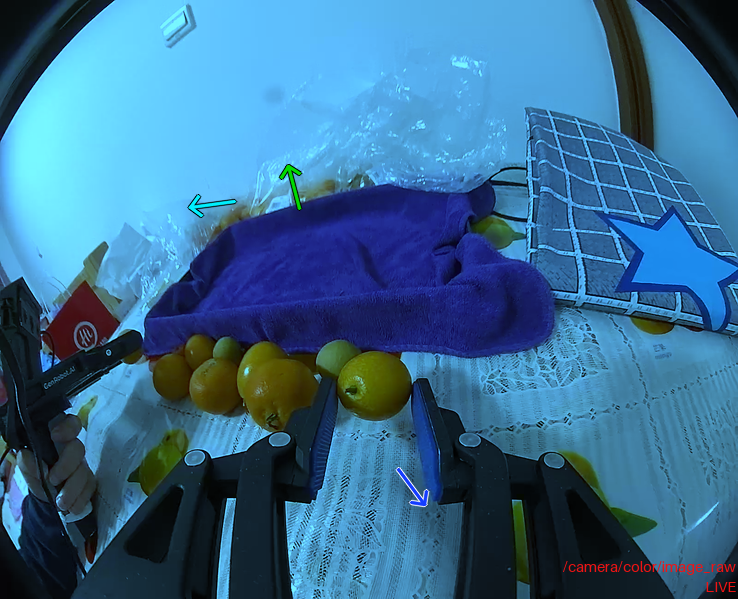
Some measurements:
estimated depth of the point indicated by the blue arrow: 0.105m.
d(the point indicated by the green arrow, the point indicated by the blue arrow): 0.488m.
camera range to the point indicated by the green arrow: 0.419m.
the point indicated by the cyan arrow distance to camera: 0.408m.
